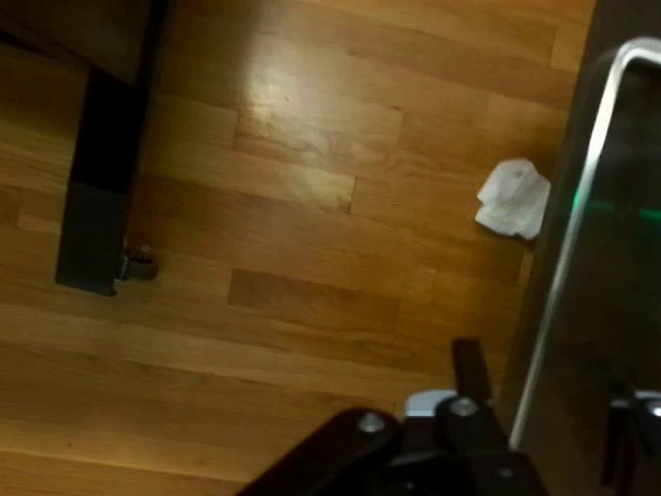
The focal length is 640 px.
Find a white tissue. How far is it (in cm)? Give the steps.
Location: (512, 196)
Opposite edges: (502, 234), (522, 159)
Apparent size = √((522 − 502)² + (234 − 159)²) = 78 px
Real size ≈ 12.1 cm
Depth = focal length × real size / apparent size = 640 × 12.1 / 78 = 99.3 cm
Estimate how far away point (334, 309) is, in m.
1.00
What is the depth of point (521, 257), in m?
1.04
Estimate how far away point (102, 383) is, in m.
0.97
